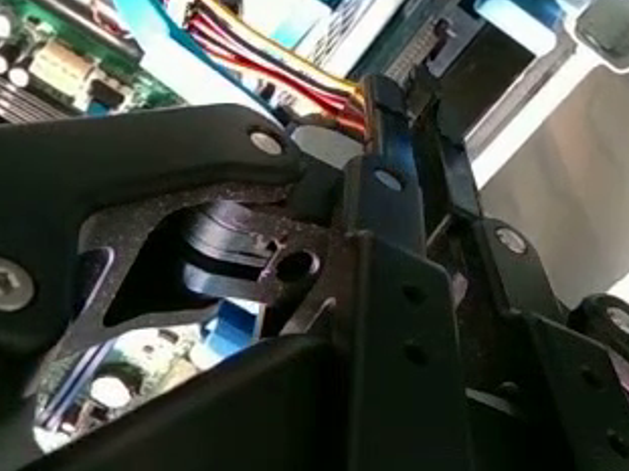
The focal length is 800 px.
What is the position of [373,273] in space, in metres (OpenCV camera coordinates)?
(0.007, 0.004, 0.093)

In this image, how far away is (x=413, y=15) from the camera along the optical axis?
0.16 m

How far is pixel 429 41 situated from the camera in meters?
0.16

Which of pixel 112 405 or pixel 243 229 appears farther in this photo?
pixel 112 405

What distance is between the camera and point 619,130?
24.4cm

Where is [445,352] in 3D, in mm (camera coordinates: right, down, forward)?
(14, 13, 87)

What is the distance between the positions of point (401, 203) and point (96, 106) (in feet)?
0.72

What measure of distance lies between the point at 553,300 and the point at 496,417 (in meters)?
0.03

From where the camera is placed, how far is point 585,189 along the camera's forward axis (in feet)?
0.81

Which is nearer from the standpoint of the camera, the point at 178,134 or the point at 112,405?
the point at 178,134

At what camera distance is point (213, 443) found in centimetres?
7.4

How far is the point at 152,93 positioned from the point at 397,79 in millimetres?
174

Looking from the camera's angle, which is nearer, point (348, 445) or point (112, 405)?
point (348, 445)

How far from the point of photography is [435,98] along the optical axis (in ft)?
0.51

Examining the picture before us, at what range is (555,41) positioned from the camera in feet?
0.48

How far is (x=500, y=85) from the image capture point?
164 mm

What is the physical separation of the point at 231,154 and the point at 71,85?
22.2cm

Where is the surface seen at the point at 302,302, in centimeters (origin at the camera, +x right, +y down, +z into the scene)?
(-0.2, 0.9, 11.5)

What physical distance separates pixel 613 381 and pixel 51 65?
10.40 inches

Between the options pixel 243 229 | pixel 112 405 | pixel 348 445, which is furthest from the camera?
pixel 112 405

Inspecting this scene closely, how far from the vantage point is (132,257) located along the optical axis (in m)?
0.10

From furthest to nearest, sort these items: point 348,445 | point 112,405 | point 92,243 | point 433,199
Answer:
point 112,405
point 433,199
point 92,243
point 348,445

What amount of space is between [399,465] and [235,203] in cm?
5.0
